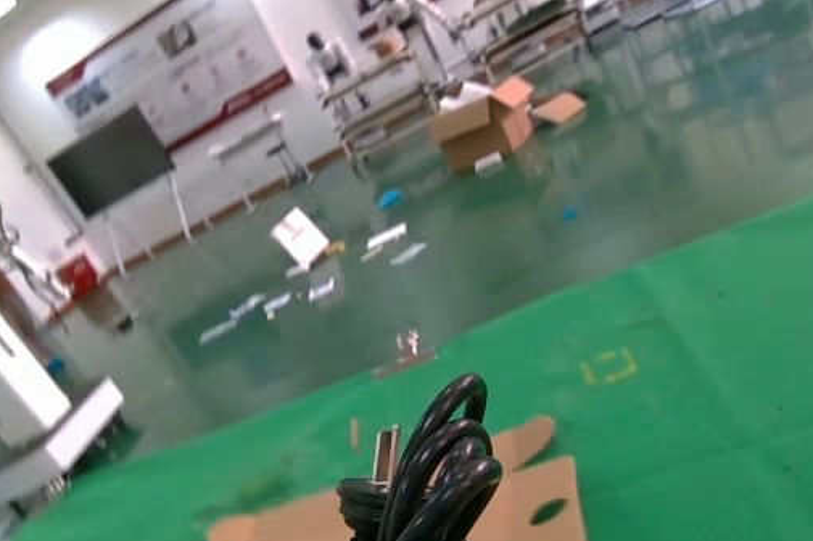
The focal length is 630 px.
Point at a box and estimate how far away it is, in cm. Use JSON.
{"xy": [493, 123], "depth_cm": 396.6}
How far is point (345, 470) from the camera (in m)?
0.557
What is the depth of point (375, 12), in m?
6.777
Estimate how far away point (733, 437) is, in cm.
38.0
